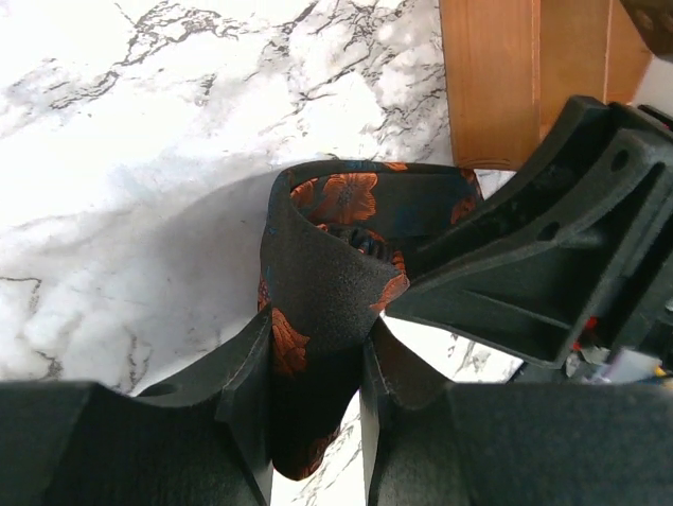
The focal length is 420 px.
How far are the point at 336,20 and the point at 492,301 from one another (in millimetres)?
136

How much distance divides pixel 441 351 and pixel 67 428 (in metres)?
0.27

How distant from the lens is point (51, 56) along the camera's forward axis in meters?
0.12

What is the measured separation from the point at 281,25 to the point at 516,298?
14.6 cm

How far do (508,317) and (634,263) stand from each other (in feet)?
0.18

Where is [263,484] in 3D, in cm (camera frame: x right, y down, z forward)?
(-1.8, 5.8, 10.3)

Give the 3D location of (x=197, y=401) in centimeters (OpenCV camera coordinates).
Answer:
(-2.1, 2.3, 6.3)

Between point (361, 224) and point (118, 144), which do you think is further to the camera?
point (361, 224)

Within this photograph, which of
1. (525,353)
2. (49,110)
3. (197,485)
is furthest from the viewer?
(525,353)

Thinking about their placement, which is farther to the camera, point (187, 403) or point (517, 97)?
point (517, 97)

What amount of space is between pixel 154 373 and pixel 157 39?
11.5 centimetres

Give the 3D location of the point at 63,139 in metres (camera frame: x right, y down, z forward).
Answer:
(-0.080, -0.033, 0.121)

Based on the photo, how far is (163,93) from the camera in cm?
13.6

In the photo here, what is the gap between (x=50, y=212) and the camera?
0.12 meters

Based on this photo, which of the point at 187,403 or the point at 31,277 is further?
the point at 31,277

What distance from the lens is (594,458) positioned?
2.9 centimetres

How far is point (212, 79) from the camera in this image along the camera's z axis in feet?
0.48

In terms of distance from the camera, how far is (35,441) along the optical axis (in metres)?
0.03

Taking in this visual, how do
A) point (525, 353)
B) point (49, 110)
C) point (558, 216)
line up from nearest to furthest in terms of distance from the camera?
point (49, 110)
point (558, 216)
point (525, 353)

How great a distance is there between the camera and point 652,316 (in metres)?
0.16

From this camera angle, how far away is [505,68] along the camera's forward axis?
19.9 cm

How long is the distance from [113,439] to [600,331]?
190mm

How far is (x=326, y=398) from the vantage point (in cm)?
12.1
